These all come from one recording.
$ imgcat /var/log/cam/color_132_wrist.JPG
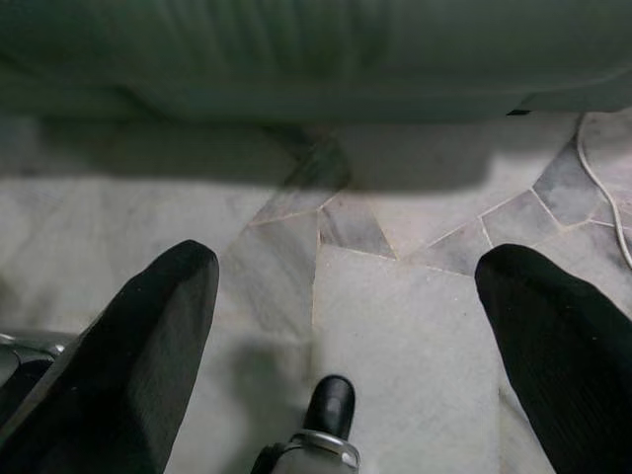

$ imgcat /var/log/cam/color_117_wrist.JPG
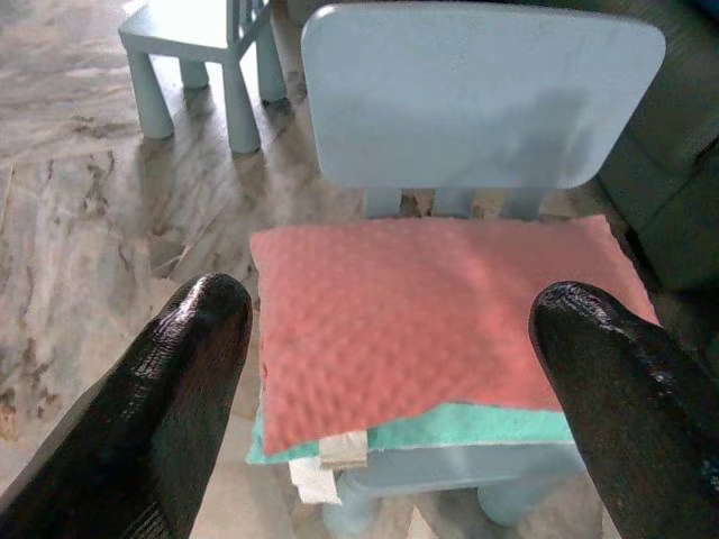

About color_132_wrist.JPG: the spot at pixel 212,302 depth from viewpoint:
10cm
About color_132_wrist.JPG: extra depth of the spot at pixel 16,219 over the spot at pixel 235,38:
43cm
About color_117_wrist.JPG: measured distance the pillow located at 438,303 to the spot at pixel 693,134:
75cm
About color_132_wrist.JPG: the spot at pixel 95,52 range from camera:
34cm
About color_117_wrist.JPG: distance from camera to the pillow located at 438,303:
46cm
